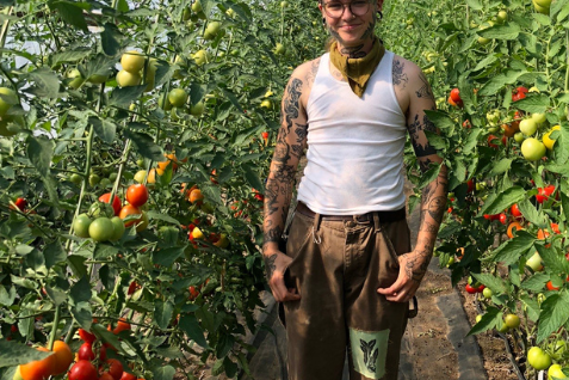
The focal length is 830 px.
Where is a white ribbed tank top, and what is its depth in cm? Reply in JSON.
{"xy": [354, 145], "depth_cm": 250.6}
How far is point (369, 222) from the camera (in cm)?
247.3
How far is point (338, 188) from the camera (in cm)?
248.7
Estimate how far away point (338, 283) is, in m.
2.470
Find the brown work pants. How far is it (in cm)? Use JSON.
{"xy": [338, 335], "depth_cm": 249.6}
